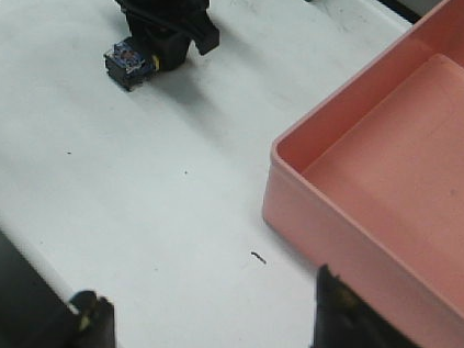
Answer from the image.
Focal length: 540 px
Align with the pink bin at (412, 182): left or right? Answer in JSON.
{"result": "right"}
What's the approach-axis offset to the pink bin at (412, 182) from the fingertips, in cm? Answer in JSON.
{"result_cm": 37.3}
